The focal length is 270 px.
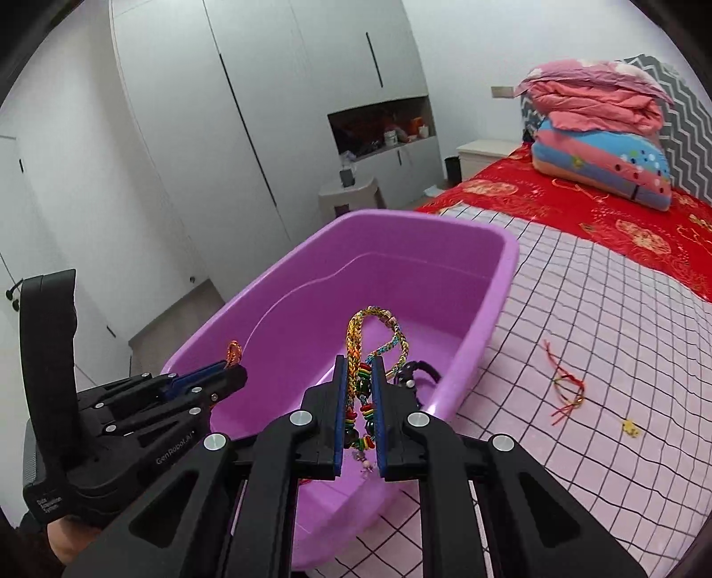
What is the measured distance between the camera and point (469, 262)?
306 mm

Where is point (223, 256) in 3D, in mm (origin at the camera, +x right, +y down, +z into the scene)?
(-749, -260, 1380)

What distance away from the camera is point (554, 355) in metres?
0.319

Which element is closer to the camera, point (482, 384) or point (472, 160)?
point (482, 384)

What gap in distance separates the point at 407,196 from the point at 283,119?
116.4 centimetres

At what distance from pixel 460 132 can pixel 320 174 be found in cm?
124.8

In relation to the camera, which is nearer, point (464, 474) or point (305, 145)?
point (464, 474)

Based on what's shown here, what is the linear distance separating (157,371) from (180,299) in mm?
662

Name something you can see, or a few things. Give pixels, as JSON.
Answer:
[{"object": "bed", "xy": [623, 356]}, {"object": "braided bracelet", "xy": [374, 343]}]

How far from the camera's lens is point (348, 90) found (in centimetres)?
134.2

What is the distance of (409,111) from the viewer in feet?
6.293

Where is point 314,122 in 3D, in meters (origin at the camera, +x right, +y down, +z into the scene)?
(-0.255, -1.054, 1.331)

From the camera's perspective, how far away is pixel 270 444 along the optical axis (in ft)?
0.205

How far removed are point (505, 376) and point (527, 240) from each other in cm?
38.1

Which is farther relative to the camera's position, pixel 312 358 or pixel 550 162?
pixel 550 162

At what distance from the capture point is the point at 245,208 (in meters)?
1.340

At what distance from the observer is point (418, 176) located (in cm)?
201.9

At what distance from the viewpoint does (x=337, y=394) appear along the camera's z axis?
0.291 feet
